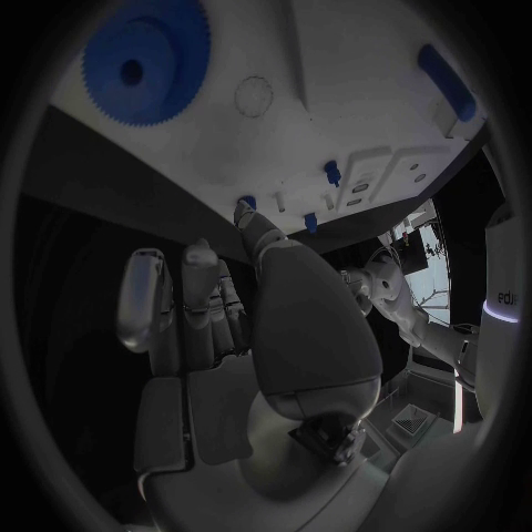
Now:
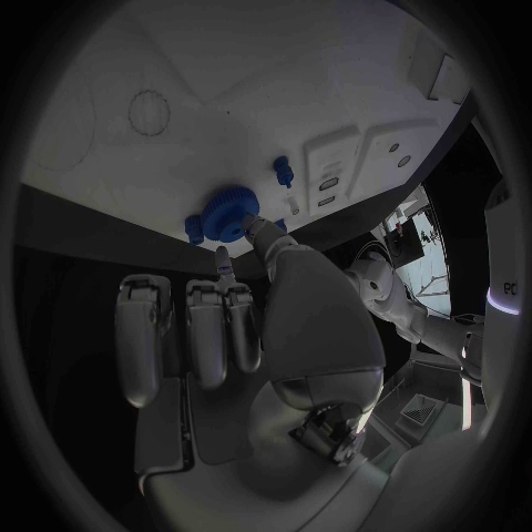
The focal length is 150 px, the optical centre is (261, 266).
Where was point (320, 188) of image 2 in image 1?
[353, 191]
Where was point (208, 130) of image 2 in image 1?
[292, 128]
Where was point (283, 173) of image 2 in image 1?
[333, 174]
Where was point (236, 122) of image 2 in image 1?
[313, 128]
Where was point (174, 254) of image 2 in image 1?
[212, 232]
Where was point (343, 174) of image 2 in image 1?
[372, 182]
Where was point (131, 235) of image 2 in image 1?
[180, 206]
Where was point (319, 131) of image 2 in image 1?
[364, 147]
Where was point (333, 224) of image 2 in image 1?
[351, 224]
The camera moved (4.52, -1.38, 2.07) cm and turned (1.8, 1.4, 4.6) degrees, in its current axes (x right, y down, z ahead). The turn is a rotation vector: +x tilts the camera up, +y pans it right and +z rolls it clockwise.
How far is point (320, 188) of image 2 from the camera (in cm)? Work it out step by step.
Same point in image 1: (353, 191)
Lens distortion: too large to triangulate
Estimated depth ≈ 15.7 cm
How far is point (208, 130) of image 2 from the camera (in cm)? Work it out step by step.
Same point in image 1: (292, 128)
Lens distortion: too large to triangulate
Estimated depth ≈ 7.2 cm
